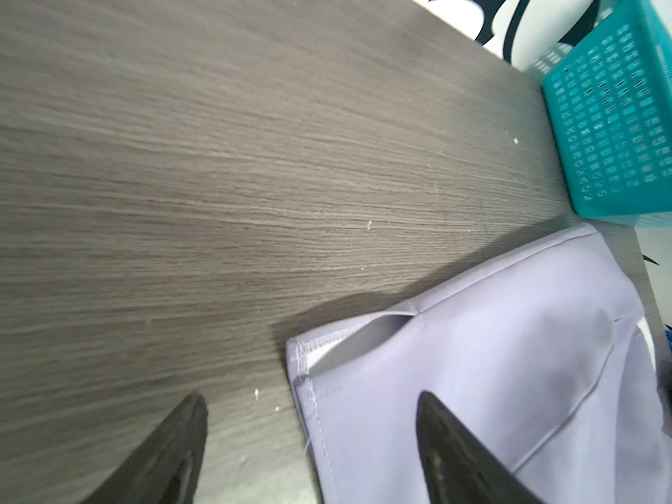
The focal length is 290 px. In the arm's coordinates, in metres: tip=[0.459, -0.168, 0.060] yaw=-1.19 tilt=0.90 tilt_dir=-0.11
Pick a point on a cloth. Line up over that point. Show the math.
Cloth: pixel (487, 379)
Spot straight below the gripper: (260, 394)
Offset right in the image ≈ 0.152 m
Offset up in the image ≈ -0.002 m
Image right, in the arm's axes = (cos(yaw), sin(yaw)) = (cos(-1.19), sin(-1.19)) = (0.372, -0.928)
Image up, in the arm's axes = (-sin(yaw), cos(yaw)) = (0.928, 0.372)
Move = offset right · image right + offset up · image up = 0.152 · (0.372, -0.928) + (-0.002) · (0.928, 0.372) = (0.055, -0.142) m
Target = tip + move = (0.459, -0.168) + (0.055, -0.142) = (0.514, -0.310) m
Distance to move = √(0.055² + (-0.142)²) = 0.152 m
Already lined up (within 0.02 m)? 0.152 ≥ 0.02, so no
